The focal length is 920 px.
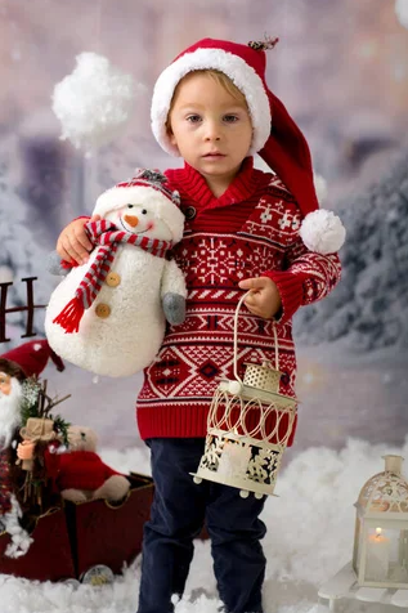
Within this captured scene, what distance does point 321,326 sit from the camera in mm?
2375

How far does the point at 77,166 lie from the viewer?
2.27 m

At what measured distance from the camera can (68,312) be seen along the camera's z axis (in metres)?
1.33

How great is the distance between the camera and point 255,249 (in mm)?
1394

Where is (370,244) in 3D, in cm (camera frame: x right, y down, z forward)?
(43, -16, 236)

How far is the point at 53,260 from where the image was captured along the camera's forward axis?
141 cm

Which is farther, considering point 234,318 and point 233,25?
point 233,25

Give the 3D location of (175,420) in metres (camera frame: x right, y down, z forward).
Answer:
(-0.04, 0.17, 1.37)

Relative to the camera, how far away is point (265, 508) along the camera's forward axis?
2021 millimetres

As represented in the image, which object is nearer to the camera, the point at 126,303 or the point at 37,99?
the point at 126,303

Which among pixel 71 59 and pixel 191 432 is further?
pixel 71 59

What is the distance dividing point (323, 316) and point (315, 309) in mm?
26

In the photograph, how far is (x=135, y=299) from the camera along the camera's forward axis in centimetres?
134

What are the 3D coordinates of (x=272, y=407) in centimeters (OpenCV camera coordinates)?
(10, 14, 132)

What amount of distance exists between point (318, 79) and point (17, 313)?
948mm

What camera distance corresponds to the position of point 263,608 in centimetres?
152

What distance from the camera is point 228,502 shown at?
1399mm

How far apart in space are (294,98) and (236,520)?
4.08 feet

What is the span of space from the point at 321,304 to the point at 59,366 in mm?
883

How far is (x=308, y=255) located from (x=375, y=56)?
107cm

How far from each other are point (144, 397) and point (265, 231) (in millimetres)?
314
